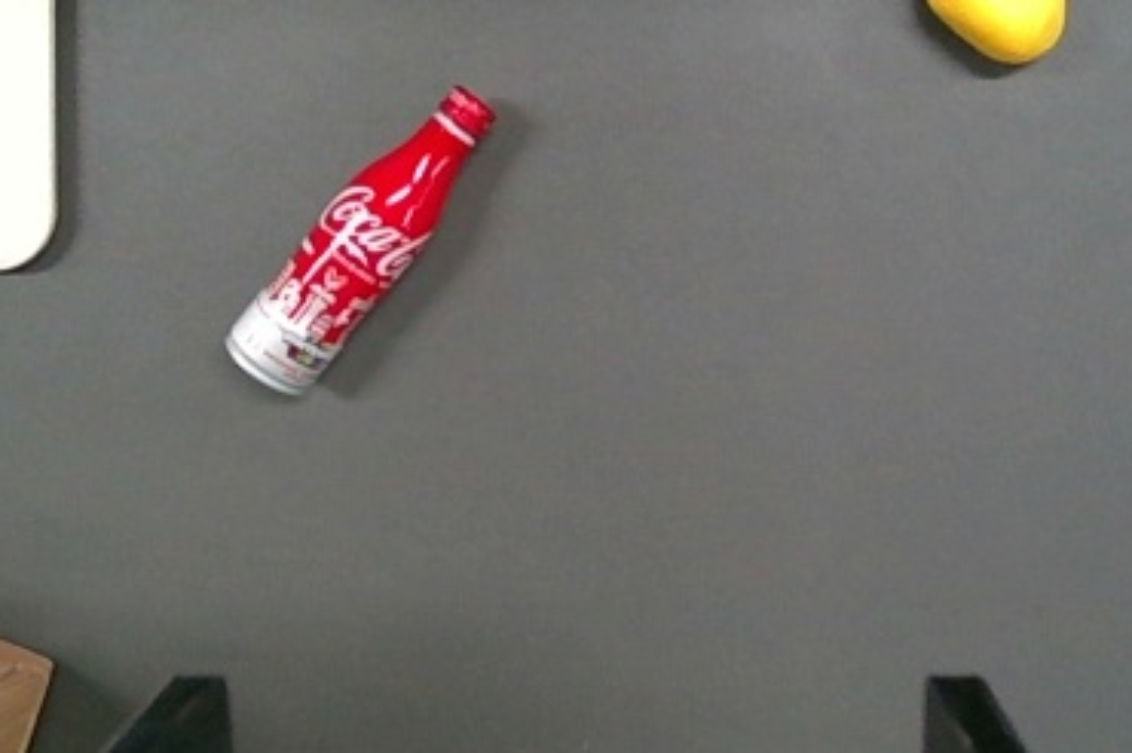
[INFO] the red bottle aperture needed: 5 cm
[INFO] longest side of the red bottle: 19 cm
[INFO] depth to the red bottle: 62 cm
